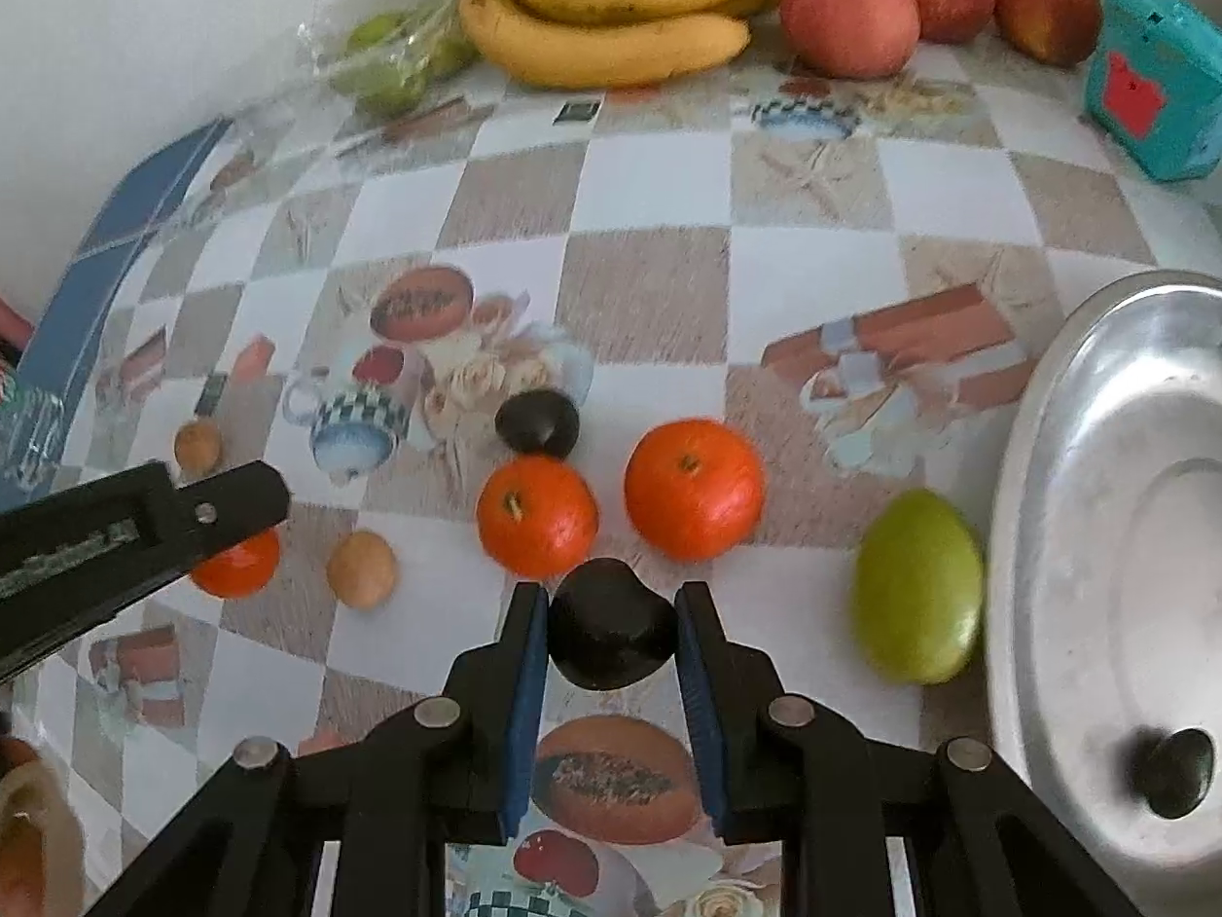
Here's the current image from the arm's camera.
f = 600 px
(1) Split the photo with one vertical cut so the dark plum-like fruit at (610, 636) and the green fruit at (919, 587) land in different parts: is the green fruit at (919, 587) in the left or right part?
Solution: Right
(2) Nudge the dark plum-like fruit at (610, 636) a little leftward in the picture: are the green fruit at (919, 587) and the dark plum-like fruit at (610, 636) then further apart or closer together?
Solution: Further apart
